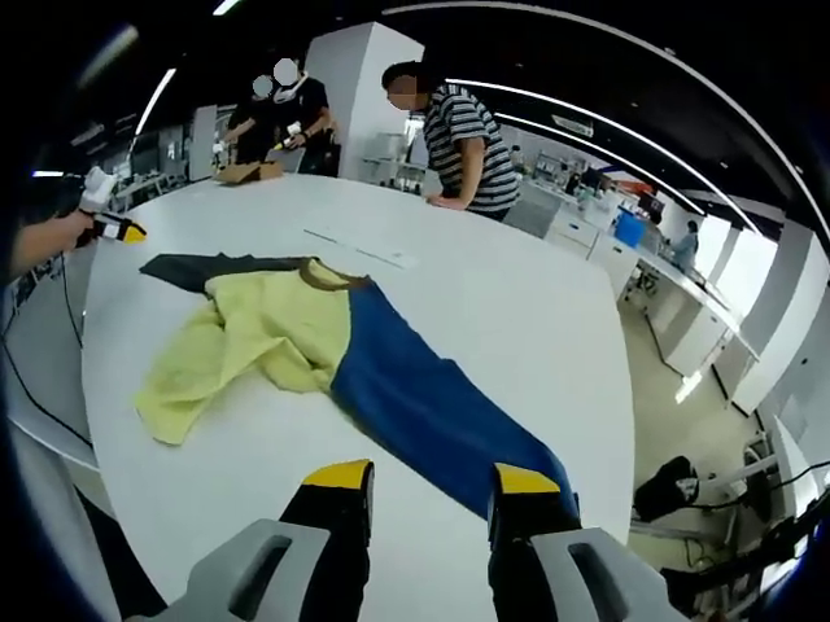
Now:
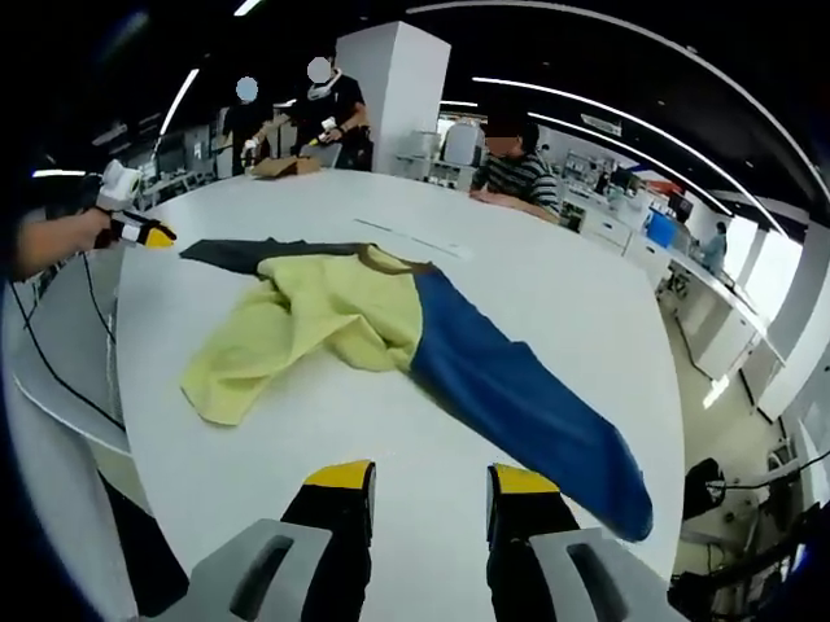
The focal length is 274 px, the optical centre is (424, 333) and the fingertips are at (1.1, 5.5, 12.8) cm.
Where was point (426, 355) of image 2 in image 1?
[346, 377]
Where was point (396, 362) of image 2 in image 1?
[318, 383]
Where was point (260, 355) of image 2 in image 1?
[201, 376]
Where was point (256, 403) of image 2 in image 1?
[196, 424]
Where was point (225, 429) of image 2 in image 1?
[172, 448]
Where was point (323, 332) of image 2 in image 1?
[252, 355]
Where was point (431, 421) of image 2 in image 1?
[349, 444]
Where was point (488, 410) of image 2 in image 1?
[405, 432]
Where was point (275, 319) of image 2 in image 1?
[216, 339]
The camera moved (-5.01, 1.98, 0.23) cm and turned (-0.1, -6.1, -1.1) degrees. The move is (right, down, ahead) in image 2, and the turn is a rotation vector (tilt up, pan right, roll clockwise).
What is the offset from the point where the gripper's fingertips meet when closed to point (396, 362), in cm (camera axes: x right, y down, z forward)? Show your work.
In image 1: (318, 383)
Lens distortion: too large to triangulate
Depth by eye ≈ 26.2 cm
Right of the camera = (x − centre x) × depth ÷ focal length = (396 − 424) × 26.2 ÷ 274 = -2.7 cm
Down from the camera = (y − centre y) × depth ÷ focal length = (362 − 333) × 26.2 ÷ 274 = 2.8 cm
Offset = (right, down, depth) − fingertips = (-2.7, 2.8, 26.2) − (1.1, 5.5, 12.8) = (-3.8, -2.7, 13.4) cm
Between the fingers? no
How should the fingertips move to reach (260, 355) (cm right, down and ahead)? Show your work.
In image 1: (201, 376)
Lens distortion: too large to triangulate
Depth by eye ≈ 22.0 cm
Right of the camera ≈ -15.2 cm
Down from the camera ≈ 2.1 cm
Offset = (right, down, depth) − fingertips = (-15.2, 2.1, 22.0) − (1.1, 5.5, 12.8) = (-16.3, -3.4, 9.2) cm
Between the fingers? no
